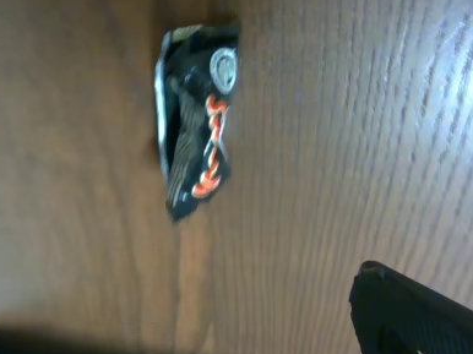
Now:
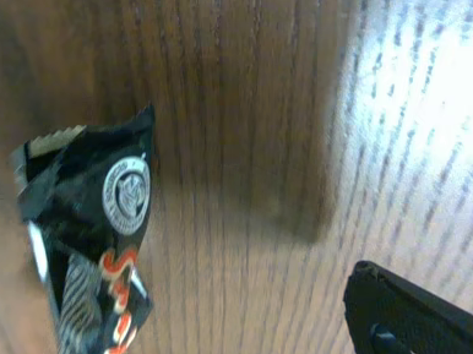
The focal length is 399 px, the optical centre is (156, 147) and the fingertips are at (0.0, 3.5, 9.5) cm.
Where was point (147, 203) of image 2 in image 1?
[234, 78]
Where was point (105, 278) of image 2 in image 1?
[208, 113]
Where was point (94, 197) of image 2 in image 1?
[205, 65]
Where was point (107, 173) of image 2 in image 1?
[212, 54]
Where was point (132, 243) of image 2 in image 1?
[225, 98]
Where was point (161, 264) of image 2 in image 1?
[238, 144]
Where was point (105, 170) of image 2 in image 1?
[212, 53]
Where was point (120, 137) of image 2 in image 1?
[220, 39]
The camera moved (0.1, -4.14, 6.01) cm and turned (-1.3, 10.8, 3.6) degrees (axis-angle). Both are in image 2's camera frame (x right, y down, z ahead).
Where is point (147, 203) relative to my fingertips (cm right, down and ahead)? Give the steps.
In image 1: (234, 78)
Lens distortion: small
Without the rotation = (234, 78) rotated by (1.3, -10.8, -3.6) degrees = (153, 68)
Parallax in y = 68 − 203 = -135 px
Pixels from centre = 68 − 147 = -79 px
Depth = (focal length × move down − pixels from centre × move ahead) / parallax = (399 × (-4.14) − (-79) × 6.01) / (-135) = (-1651.86 − (-474.79)) / (-135) = -1177.07 / (-135) = 8.7 cm
Right of the camera = (x − centre x) × depth / focal length = (147 − 156) × 8.7 / 399 = -0.2 cm
Down from the camera = (y − centre y) × depth / focal length = (203 − 147) × 8.7 / 399 = 1.2 cm
From the fingertips = (right, down, depth) − fingertips = (-0.2, 1.2, 8.7) − (0.0, 3.5, 9.5) = (-0.2, -2.3, -0.8) cm
If I closed now, would that point be between the fingertips? no
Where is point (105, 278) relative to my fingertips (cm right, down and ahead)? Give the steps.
In image 1: (208, 113)
Lens distortion: small
Without the rotation = (208, 113) rotated by (1.3, -10.8, -3.6) degrees = (130, 103)
Parallax in y = 103 − 278 = -175 px
Pixels from centre = 103 − 147 = -44 px
Depth = (focal length × move down − pixels from centre × move ahead) / parallax = (399 × (-4.14) − (-44) × 6.01) / (-175) = (-1651.86 − (-264.44)) / (-175) = -1387.42 / (-175) = 7.9 cm
Right of the camera = (x − centre x) × depth / focal length = (105 − 156) × 7.9 / 399 = -1.0 cm
Down from the camera = (y − centre y) × depth / focal length = (278 − 147) × 7.9 / 399 = 2.6 cm
From the fingertips = (right, down, depth) − fingertips = (-1.0, 2.6, 7.9) − (0.0, 3.5, 9.5) = (-1.0, -0.9, -1.6) cm
If I closed now, would that point be between the fingertips? maybe
